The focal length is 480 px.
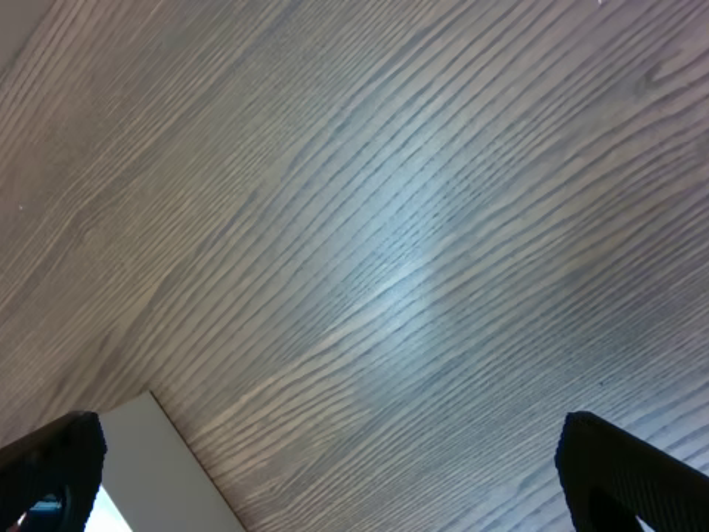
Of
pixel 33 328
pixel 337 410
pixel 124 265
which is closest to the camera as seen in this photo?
pixel 337 410

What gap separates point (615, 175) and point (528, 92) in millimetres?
76

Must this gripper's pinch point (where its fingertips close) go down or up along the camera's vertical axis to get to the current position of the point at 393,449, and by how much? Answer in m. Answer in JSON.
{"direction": "down", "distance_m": 0.104}

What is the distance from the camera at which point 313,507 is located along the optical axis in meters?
0.383

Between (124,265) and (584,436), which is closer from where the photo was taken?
(584,436)

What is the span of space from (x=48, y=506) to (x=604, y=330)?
32.3 cm

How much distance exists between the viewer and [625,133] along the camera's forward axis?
1.008 ft

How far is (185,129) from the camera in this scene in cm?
38.3

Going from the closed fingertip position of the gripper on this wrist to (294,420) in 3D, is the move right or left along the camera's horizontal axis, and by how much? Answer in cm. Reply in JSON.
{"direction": "left", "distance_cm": 4.2}

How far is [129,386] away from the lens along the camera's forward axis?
418mm

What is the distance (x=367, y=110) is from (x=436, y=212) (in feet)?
0.291

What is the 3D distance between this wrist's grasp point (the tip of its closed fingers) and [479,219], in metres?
0.264

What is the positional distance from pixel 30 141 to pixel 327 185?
0.963 ft

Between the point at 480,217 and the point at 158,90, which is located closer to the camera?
the point at 480,217

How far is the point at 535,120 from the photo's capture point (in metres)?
0.319

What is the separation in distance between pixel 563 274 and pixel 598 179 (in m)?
0.064

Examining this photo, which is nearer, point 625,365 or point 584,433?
point 584,433

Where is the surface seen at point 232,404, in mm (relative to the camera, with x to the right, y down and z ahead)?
(-102, 115, 394)

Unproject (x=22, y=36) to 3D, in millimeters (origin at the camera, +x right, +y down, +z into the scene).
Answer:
(-299, -207, 409)

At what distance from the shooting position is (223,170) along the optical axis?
37.7cm

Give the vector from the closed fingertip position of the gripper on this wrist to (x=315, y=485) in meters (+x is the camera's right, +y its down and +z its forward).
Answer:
(-0.025, 0.141, 0.287)

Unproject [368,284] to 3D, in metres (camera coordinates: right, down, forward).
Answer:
(0.010, 0.014, 0.356)

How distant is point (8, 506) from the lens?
2.62 inches

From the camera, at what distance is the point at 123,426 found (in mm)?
358

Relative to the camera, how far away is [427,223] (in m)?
0.342

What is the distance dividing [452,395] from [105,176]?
340mm

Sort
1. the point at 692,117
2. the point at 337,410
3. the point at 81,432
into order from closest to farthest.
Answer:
the point at 81,432 < the point at 692,117 < the point at 337,410
